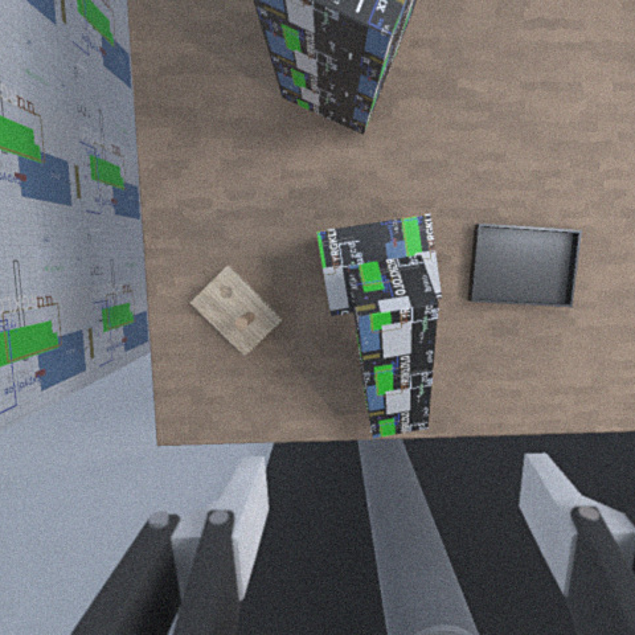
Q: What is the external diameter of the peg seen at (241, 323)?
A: ~0.9 cm.
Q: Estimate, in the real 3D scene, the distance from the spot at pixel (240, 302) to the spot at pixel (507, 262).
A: ~23.3 cm.
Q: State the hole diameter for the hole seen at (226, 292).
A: ~1.0 cm.
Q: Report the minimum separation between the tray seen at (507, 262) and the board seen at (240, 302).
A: ~16.3 cm.
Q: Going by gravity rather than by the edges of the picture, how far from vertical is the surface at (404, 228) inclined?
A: ~90 degrees.
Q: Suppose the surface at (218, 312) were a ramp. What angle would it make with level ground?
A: ~0 degrees.
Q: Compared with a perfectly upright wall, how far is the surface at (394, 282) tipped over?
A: ~42 degrees.
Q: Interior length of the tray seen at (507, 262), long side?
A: ~8.6 cm.
